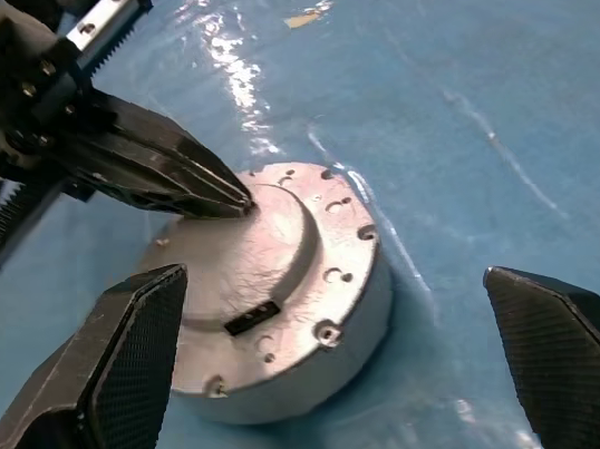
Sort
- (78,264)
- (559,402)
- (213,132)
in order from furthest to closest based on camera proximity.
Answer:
(213,132) → (78,264) → (559,402)

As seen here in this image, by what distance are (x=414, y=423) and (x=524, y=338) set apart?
59 mm

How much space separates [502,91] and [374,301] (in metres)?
0.145

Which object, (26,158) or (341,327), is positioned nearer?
(341,327)

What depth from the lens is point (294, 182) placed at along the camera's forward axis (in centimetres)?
16.1

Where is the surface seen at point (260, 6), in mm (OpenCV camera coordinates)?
(-36, -200, 406)

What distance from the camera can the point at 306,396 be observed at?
12.8cm

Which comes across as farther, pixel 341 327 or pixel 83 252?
pixel 83 252

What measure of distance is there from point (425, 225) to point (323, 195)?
51 millimetres

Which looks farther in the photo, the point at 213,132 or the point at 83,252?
the point at 213,132

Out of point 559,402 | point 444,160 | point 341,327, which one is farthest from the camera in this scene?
point 444,160

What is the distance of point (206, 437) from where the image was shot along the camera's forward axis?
147 millimetres

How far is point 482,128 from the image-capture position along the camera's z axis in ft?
0.676

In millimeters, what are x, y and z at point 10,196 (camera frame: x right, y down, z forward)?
(-103, -10, 152)

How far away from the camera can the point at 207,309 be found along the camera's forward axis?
5.06 inches

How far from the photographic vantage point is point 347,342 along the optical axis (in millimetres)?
125

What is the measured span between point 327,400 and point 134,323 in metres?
0.092

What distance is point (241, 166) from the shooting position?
251 millimetres

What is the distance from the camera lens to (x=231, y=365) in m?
0.121

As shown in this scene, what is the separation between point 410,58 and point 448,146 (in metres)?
0.087

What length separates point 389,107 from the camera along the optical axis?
242 mm

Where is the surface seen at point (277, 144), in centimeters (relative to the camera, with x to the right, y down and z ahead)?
(-1.3, -4.6, 25.5)

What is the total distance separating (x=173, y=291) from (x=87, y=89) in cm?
10.0
